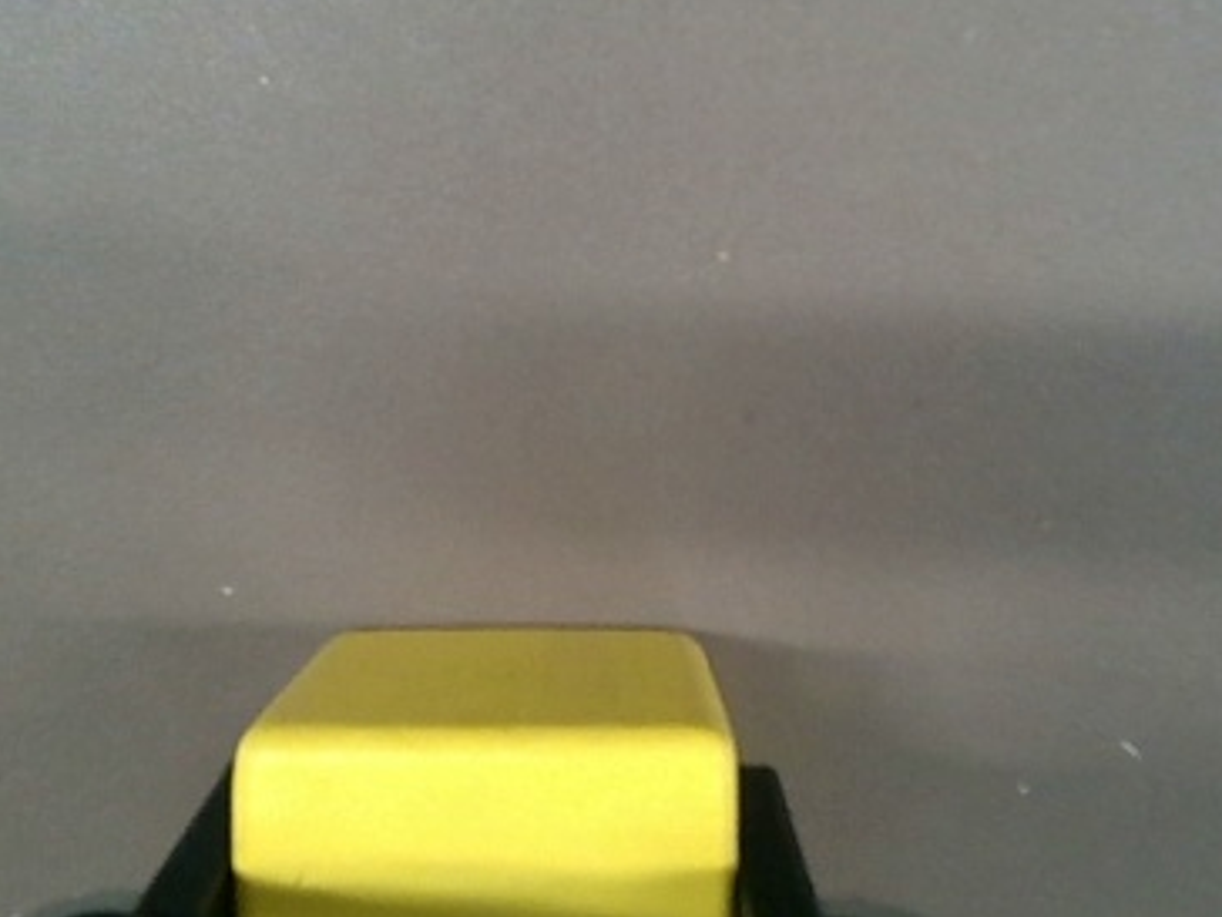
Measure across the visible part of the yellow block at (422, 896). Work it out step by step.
True span ≈ 5.0 cm
Opposite edges: (240, 896), (730, 896)
Apparent span = 730 - 240 = 490 px
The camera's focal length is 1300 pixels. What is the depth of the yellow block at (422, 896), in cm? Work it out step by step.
Depth = focal length · true span / apparent span = 1300 · 5.0 / 490 = 13.3 cm
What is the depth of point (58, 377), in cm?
16.9
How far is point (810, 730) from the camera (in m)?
0.18
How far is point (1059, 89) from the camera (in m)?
0.16
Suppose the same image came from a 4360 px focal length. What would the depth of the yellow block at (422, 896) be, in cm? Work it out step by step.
Depth = focal length · true span / apparent span = 4360 · 5.0 / 490 = 44.5 cm
